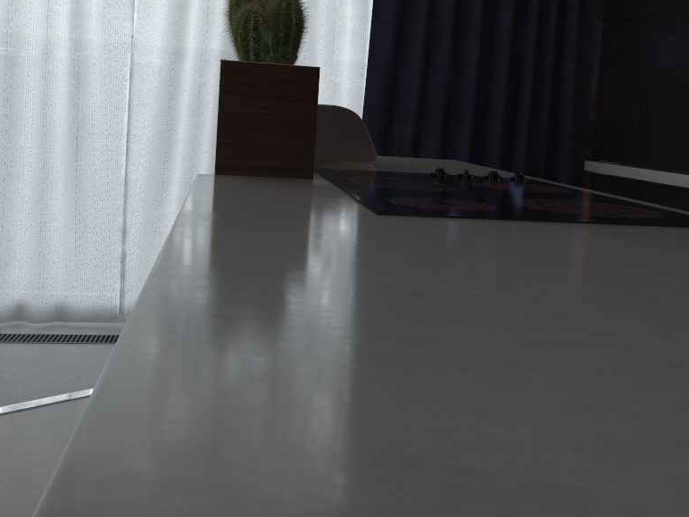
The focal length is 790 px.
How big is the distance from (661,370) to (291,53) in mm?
1254

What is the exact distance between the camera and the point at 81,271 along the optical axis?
3.12m

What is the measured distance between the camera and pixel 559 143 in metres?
3.29

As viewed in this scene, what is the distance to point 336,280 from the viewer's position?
0.57 meters

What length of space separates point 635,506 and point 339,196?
3.00 feet

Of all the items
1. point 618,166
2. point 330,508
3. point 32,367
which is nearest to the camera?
point 330,508

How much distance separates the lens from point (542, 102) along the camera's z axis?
10.6 feet

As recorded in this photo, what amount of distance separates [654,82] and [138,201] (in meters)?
2.00

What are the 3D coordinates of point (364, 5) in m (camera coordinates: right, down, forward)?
(0.08, -1.00, 3.05)

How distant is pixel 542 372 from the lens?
0.38m

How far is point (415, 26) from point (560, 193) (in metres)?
1.86

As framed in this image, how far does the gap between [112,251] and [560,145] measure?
1.88 metres

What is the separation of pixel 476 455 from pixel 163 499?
11 cm

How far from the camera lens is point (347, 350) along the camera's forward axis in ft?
1.32

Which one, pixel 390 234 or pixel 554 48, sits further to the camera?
pixel 554 48

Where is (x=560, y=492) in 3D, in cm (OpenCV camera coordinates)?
(7, 7, 26)

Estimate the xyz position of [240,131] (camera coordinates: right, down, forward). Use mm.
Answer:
(-186, -225, 1396)

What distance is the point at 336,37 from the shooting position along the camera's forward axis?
3089 millimetres

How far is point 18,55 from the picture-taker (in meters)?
2.94

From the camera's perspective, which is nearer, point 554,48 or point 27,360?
point 27,360

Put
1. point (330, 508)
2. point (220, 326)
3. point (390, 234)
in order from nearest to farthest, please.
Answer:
1. point (330, 508)
2. point (220, 326)
3. point (390, 234)

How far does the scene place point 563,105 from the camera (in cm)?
325
